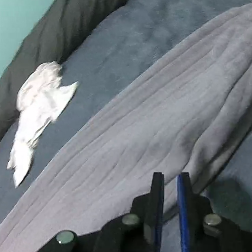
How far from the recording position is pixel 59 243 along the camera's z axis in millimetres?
69

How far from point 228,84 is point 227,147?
5.0 centimetres

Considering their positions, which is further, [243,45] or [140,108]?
[140,108]

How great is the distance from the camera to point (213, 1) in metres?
0.285

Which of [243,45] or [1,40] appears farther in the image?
[1,40]

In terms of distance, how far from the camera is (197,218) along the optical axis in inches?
3.15

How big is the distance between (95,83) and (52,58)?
421mm

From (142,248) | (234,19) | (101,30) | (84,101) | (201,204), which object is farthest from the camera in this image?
(101,30)

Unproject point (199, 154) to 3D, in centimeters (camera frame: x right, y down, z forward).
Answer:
(5.2, 2.1, 14.4)

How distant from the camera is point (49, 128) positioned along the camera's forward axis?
1.597 ft

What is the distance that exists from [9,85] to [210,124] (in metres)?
0.891

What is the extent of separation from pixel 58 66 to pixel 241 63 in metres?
0.676

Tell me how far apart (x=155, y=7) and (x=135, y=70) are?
23.0cm

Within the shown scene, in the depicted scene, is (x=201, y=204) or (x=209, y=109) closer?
(x=201, y=204)

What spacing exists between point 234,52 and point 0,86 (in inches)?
38.69

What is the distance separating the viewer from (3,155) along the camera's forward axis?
0.750 meters

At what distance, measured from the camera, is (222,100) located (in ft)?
0.475

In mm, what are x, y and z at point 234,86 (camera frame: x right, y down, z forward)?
(81, -31, 142)

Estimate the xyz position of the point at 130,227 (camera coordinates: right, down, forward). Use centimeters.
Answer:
(0.0, 4.0, 7.8)

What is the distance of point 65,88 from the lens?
528 mm

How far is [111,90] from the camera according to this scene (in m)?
0.350

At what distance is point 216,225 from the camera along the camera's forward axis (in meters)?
0.070

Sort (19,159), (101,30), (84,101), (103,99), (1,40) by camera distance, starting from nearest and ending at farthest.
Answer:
(103,99), (84,101), (19,159), (101,30), (1,40)
